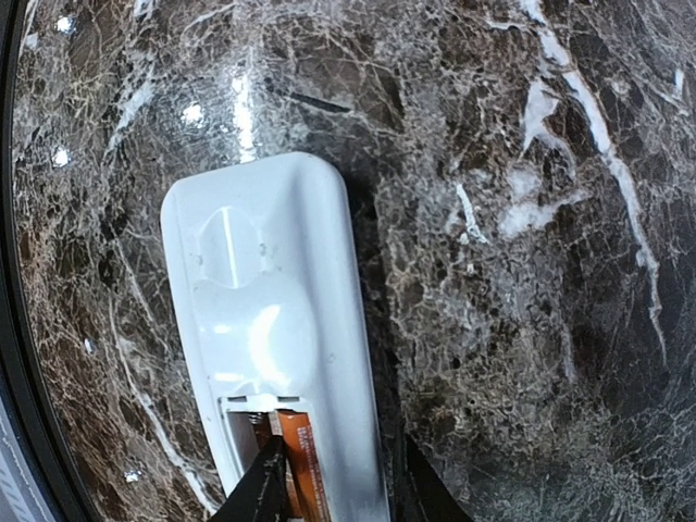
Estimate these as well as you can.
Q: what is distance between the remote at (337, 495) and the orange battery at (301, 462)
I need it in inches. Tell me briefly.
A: Approximately 0.5 inches.
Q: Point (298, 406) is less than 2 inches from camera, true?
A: Nope.
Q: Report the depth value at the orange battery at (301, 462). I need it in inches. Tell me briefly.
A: 3.3 inches or so.
